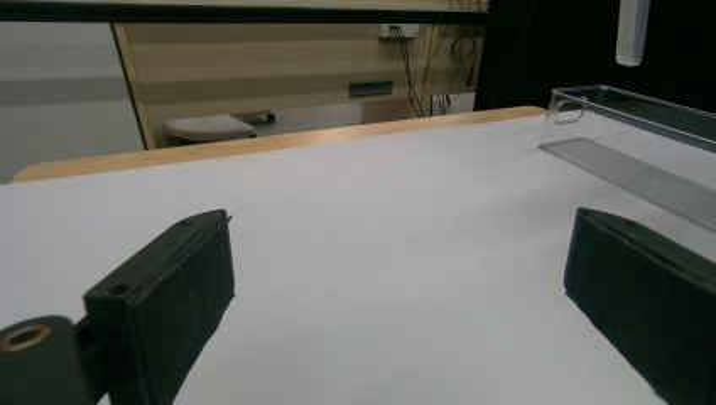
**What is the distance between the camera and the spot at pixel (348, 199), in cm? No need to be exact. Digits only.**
34

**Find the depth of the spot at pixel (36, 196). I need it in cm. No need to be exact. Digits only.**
32

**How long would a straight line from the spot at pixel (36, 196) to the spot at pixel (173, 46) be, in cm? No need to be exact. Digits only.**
109

